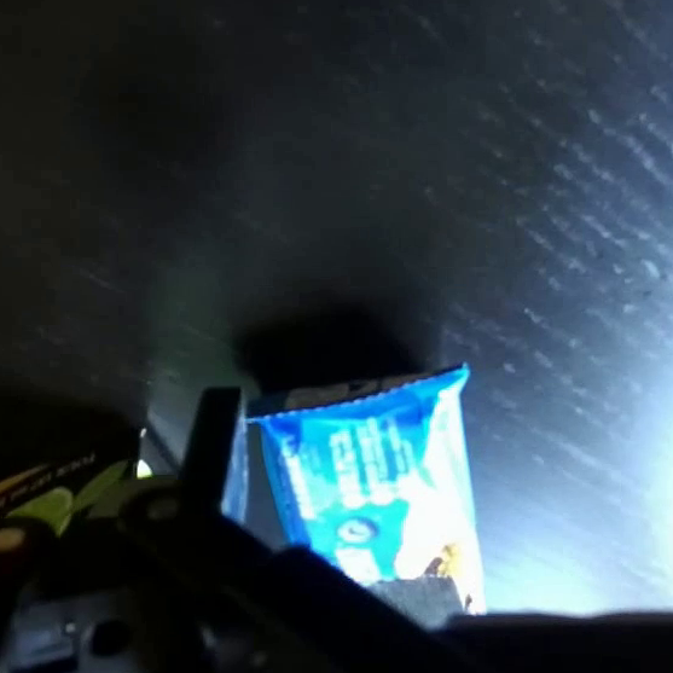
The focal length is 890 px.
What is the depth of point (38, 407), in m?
0.193
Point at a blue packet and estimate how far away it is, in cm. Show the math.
Pixel: (363, 439)
Endpoints: (275, 501), (471, 488)
Span in pixels = sqrt((471 - 275)**2 + (501 - 488)**2) = 196 px
True span ~ 4.4 cm
Depth = focal length * true span / span in pixels = 890 * 4.4 / 196 = 20.0 cm
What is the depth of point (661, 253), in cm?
18.0
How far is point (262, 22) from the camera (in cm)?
14.9
